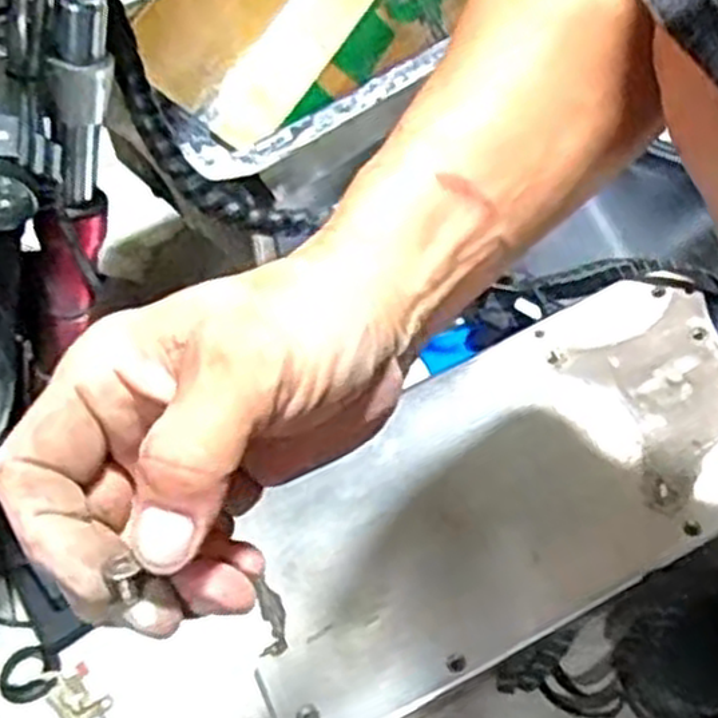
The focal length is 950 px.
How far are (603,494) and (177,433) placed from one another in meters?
0.443

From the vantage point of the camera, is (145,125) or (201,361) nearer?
(201,361)

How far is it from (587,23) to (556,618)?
0.396 meters

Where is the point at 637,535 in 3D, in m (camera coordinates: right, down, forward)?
(0.189, 0.120, 0.624)

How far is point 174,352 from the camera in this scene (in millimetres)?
299

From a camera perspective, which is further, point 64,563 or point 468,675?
point 468,675

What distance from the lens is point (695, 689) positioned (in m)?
0.551

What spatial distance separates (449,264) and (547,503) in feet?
1.181

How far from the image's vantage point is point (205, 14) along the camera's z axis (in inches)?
30.34

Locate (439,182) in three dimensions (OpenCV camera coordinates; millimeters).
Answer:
(29, -62, 335)

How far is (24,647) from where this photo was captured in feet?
2.257

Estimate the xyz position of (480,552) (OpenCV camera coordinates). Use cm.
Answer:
(8.5, 13.4, 64.6)

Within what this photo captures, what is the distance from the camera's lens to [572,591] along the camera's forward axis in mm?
615

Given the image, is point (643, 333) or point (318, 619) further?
point (643, 333)

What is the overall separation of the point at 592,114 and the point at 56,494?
232 mm

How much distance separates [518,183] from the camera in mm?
349

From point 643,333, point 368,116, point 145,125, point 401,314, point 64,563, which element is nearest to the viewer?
point 64,563

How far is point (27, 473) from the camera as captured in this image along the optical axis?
0.290 meters

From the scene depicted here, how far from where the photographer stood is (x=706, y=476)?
25.18 inches

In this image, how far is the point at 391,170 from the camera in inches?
13.28

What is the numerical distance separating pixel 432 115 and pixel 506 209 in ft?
0.140

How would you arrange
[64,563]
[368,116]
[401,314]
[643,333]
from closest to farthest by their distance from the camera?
[64,563]
[401,314]
[368,116]
[643,333]

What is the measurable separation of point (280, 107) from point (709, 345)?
0.400 m
